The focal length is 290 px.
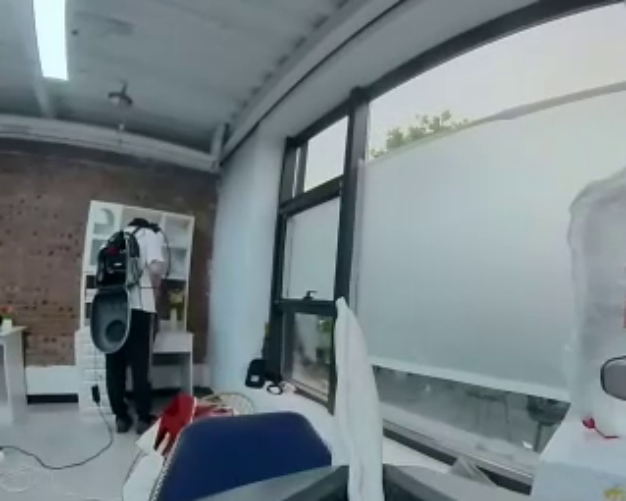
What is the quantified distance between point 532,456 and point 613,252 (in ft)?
3.666

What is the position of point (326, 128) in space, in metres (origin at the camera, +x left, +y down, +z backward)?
(-0.102, -1.085, -2.660)

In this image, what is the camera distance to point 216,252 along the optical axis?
3450 millimetres

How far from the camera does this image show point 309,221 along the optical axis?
2521 millimetres

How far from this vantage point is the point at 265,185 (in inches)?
111.34

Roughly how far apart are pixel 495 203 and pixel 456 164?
1.100ft

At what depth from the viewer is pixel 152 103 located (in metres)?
2.909

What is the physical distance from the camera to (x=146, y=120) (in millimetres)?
3213

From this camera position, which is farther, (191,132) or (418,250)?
(191,132)

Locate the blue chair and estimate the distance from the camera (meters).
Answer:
[240, 454], 0.537 meters

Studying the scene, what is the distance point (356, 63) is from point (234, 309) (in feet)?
7.202

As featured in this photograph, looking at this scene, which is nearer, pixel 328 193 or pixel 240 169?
pixel 328 193

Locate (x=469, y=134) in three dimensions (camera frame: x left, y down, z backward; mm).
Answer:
(-790, -641, -1429)

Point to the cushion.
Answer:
[358,454]

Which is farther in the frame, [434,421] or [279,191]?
[279,191]

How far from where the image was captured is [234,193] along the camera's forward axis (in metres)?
3.215

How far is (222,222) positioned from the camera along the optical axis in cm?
341.1

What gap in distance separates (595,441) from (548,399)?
754 mm

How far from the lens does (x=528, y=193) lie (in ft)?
3.686
